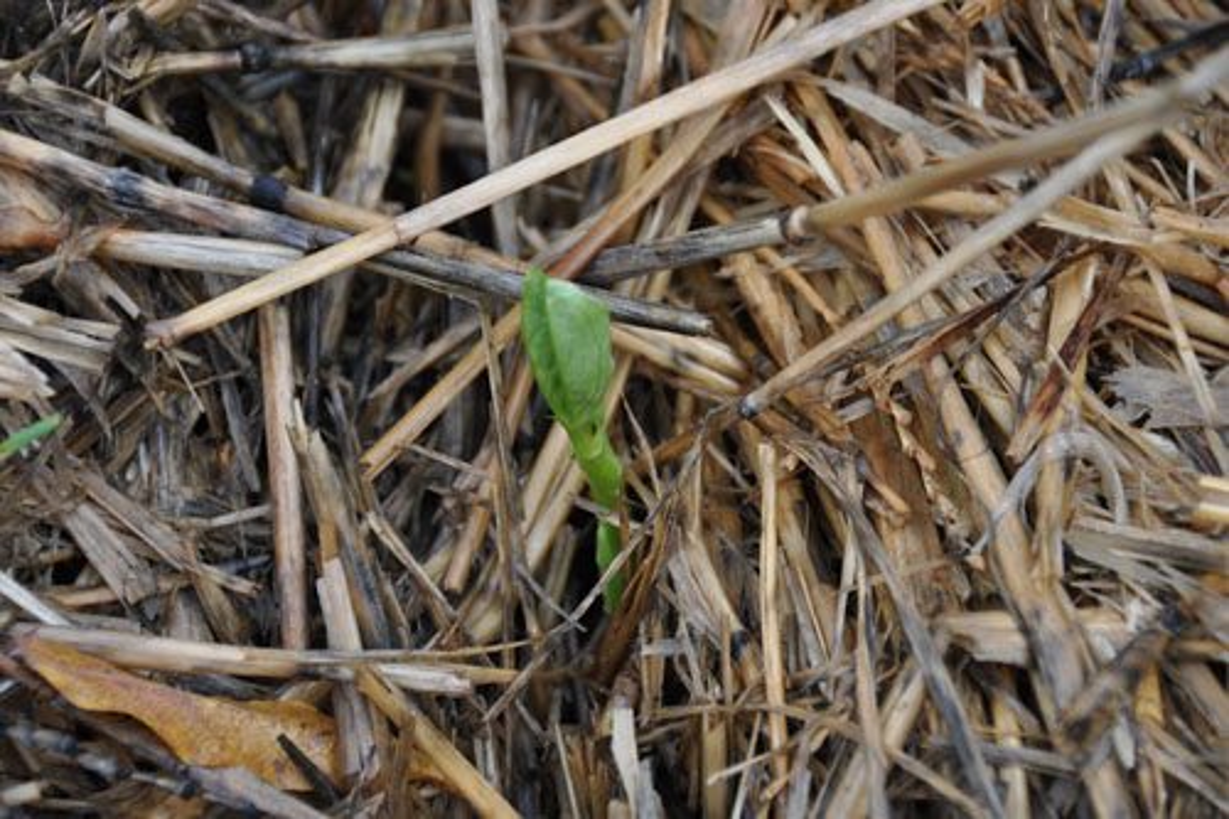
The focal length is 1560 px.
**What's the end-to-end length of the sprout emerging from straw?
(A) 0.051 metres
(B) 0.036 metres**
A

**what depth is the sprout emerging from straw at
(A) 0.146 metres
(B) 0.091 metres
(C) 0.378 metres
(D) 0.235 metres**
D

